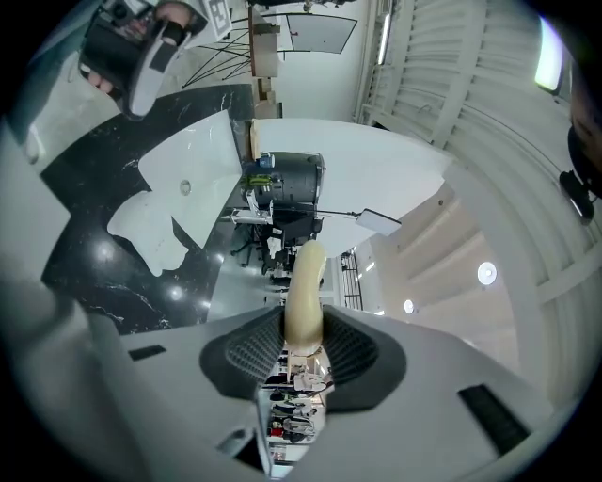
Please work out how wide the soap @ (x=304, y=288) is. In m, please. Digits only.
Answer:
0.024
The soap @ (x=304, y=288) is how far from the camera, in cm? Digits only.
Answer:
10.4
